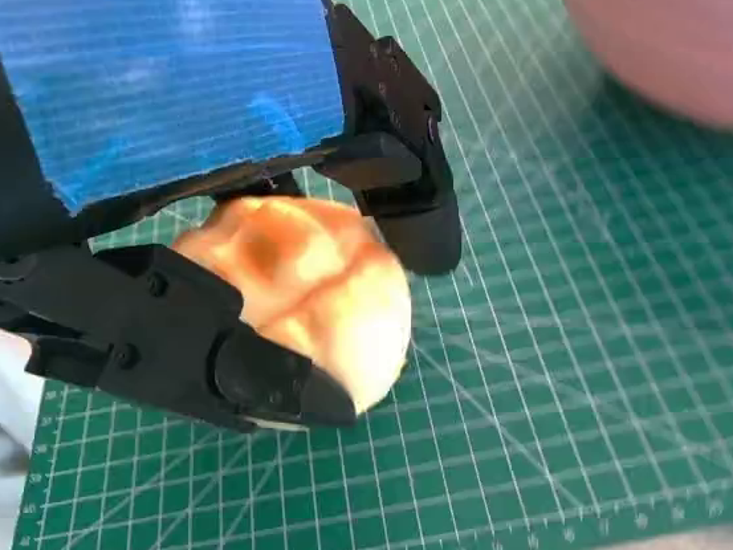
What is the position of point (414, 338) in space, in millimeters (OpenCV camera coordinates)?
(16, 21, 173)

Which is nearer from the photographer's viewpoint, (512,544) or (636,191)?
(512,544)

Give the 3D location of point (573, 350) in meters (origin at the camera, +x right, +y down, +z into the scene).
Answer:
(0.064, 0.024, 0.162)

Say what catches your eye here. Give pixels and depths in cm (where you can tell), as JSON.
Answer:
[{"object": "green cutting mat", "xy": [570, 406], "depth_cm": 15.3}, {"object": "round bread roll", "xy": [306, 300]}]

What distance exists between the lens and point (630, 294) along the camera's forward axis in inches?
6.70

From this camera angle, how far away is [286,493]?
5.90 inches

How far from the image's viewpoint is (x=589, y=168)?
0.202 meters

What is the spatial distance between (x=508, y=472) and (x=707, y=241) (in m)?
0.106

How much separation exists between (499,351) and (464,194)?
67 millimetres

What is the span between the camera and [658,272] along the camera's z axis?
17.3 cm

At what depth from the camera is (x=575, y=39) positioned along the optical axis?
9.67 inches

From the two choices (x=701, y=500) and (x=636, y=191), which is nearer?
(x=701, y=500)

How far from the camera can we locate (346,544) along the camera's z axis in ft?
0.461

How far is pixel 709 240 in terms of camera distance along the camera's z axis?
17.7cm

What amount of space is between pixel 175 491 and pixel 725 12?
0.693 feet

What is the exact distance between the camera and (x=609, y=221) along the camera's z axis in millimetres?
187

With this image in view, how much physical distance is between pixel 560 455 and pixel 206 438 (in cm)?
10.7
